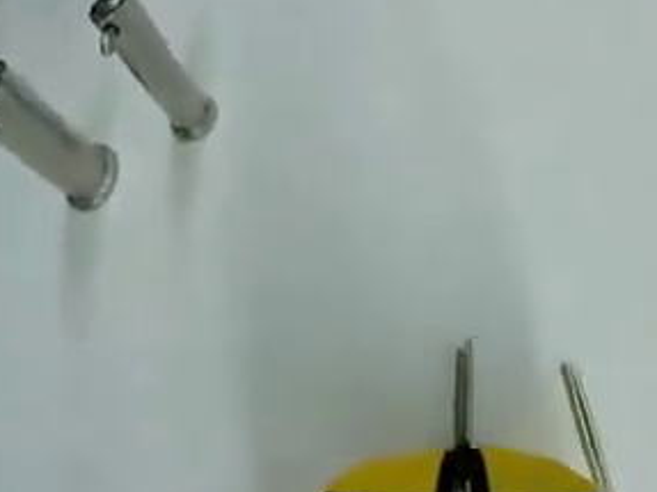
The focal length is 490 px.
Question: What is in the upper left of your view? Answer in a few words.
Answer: Two pale cylinders with metallic ends

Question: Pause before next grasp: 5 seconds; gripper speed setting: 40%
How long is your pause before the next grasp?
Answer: 5 seconds

Question: Let me check the distance from the spot at pixel [275, 106] to the spot @ [463, 422]. Tell me briefly.
Answer: Close to 118 millimeters.

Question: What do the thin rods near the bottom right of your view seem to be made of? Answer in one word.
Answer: Metal

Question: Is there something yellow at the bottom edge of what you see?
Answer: Yes, there is.

